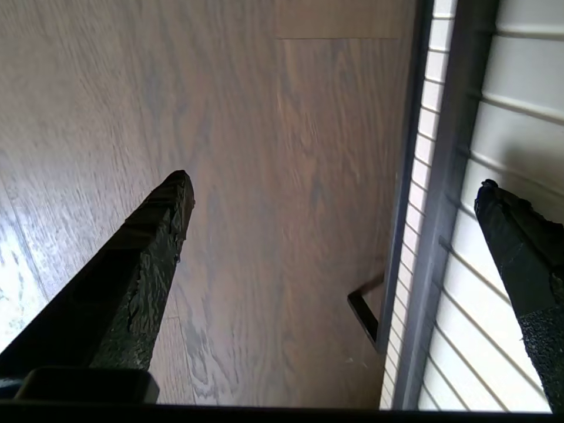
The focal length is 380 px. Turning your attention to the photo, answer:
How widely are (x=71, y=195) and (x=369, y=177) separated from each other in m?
0.314

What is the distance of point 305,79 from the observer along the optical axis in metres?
0.376

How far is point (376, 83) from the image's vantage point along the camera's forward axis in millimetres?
394

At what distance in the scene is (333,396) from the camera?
62.0cm

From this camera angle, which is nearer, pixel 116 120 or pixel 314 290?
pixel 116 120

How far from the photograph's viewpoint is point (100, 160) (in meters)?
0.368

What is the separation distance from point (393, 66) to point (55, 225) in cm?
37.9

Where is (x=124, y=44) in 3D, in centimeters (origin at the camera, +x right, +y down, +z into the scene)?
(-13.4, -14.2, 33.0)

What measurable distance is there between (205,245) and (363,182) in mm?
197

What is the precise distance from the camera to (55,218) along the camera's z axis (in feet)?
1.254

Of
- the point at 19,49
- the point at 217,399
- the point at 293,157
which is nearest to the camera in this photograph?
the point at 19,49

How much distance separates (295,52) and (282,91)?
38 mm

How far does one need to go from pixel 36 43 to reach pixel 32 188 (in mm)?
129

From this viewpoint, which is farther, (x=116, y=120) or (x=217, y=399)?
(x=217, y=399)

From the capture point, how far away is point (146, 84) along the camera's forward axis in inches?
13.70

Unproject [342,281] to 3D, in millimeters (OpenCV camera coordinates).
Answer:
(83, 94, 508)

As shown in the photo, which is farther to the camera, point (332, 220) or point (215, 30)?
point (332, 220)

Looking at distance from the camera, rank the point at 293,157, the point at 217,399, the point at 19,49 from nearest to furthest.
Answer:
the point at 19,49 → the point at 293,157 → the point at 217,399

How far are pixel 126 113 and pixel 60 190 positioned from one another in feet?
0.327

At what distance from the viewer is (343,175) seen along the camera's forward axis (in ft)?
1.427

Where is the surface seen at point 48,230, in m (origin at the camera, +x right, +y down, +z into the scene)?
(-0.231, 0.019, 0.385)

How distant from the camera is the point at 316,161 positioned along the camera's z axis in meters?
0.420

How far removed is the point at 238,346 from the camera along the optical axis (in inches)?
20.47
